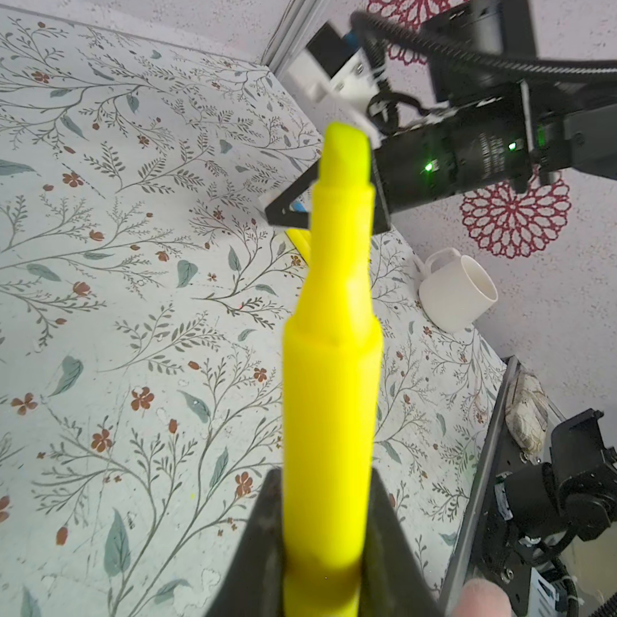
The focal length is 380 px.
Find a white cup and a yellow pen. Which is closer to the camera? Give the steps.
White cup: at (458, 293), depth: about 57.3 cm
Yellow pen: at (332, 328), depth: about 5.5 cm
Depths: 5.5 < 57.3
Closer: yellow pen
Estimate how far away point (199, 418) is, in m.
0.290
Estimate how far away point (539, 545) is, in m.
0.425
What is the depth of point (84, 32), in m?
0.466
